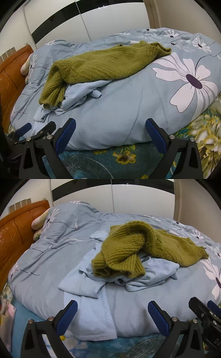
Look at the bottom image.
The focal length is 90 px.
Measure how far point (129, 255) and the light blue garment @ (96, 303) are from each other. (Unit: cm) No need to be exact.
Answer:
about 10 centimeters
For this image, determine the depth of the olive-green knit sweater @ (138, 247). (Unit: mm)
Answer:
about 144 millimeters
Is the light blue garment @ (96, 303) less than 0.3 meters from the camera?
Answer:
yes
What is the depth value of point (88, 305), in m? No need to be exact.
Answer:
about 0.14 meters
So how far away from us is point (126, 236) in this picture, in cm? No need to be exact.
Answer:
about 15 centimeters
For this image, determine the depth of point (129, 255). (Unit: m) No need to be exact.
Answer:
about 0.14 meters
